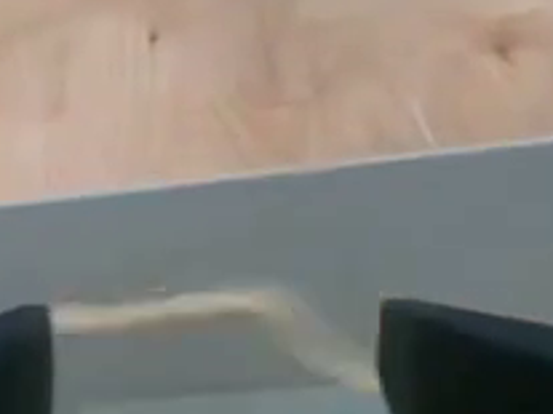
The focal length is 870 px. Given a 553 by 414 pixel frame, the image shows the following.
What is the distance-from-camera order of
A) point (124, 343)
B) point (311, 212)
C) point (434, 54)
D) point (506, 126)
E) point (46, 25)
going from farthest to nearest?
point (46, 25) > point (434, 54) > point (506, 126) > point (124, 343) > point (311, 212)

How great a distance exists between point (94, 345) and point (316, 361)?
5.8 centimetres

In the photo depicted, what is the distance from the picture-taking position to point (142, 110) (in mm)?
316

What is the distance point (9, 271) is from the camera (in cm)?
19.1

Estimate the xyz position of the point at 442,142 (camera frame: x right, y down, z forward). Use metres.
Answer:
(0.053, -0.021, 0.297)

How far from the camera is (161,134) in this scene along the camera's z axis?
30.7 cm

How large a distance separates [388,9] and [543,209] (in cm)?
16.5

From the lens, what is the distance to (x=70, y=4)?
361mm

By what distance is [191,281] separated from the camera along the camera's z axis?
0.663 ft

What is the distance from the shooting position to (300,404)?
235mm

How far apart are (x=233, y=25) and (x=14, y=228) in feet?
0.60

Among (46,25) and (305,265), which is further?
(46,25)

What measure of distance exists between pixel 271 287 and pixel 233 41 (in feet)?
0.51

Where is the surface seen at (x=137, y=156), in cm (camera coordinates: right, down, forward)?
(-4.9, -1.8, 30.1)

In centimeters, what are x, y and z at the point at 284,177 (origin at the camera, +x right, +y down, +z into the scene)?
(0.1, -0.6, 18.2)

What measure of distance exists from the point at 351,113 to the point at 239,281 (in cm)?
12.1

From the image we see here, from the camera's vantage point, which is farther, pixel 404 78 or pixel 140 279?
pixel 404 78

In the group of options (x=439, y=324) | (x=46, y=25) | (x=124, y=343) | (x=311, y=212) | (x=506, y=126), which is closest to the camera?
(x=439, y=324)

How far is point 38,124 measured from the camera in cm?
31.4

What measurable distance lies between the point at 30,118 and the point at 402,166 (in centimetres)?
17.9

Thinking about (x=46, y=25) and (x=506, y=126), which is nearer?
(x=506, y=126)

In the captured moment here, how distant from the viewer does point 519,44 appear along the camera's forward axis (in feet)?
1.07

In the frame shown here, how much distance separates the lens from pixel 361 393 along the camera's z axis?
23.6 cm
